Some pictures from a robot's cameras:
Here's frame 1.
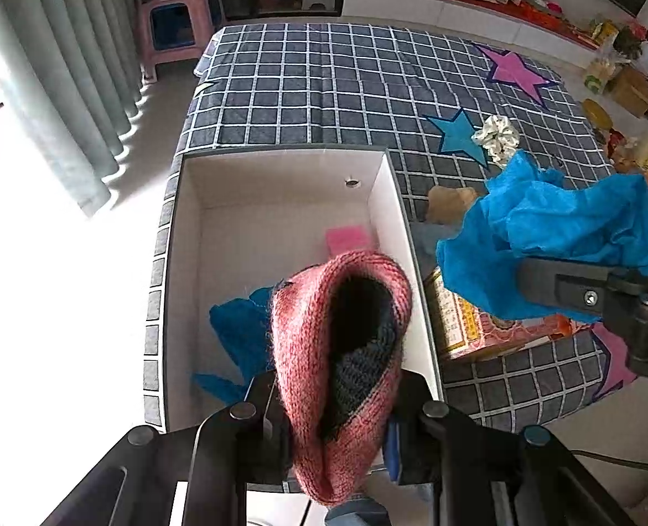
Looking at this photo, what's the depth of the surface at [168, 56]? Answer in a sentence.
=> The distance between the camera and the surface at [168, 56] comes out to 116.5 centimetres.
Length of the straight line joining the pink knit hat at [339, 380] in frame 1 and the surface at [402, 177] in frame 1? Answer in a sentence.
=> The real-world distance between the pink knit hat at [339, 380] in frame 1 and the surface at [402, 177] in frame 1 is approximately 39.3 centimetres.
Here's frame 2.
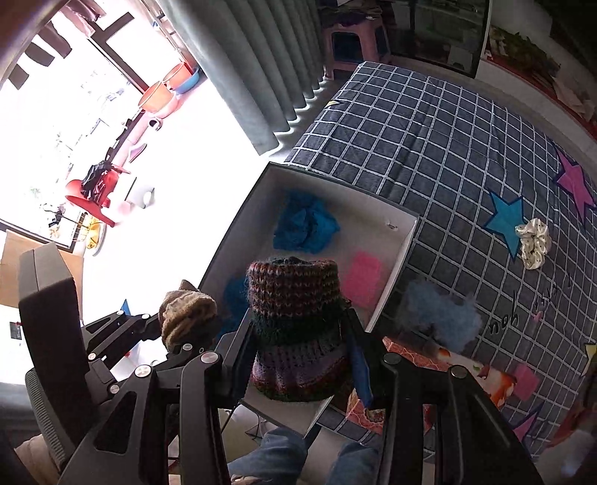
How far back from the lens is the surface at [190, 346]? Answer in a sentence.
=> From the lens, the surface at [190, 346] is about 13.8 centimetres away.
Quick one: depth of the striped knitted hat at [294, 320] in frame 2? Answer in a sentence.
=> From the lens, the striped knitted hat at [294, 320] in frame 2 is about 9.2 centimetres away.
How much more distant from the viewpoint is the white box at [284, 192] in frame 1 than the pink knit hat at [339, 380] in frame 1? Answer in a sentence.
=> The depth of the white box at [284, 192] in frame 1 exceeds that of the pink knit hat at [339, 380] in frame 1 by 29.5 centimetres.
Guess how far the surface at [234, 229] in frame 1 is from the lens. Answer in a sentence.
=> Relative to the camera, the surface at [234, 229] in frame 1 sits at a depth of 37.2 centimetres.
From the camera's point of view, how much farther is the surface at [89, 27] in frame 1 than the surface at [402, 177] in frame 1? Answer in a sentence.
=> From the camera, the surface at [89, 27] in frame 1 is more distant than the surface at [402, 177] in frame 1 by 22.5 centimetres.
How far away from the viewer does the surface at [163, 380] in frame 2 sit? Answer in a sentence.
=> Looking through the camera, the surface at [163, 380] in frame 2 is about 6.4 centimetres away.
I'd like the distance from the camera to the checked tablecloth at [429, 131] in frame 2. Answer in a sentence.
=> The distance between the camera and the checked tablecloth at [429, 131] in frame 2 comes out to 34.2 centimetres.
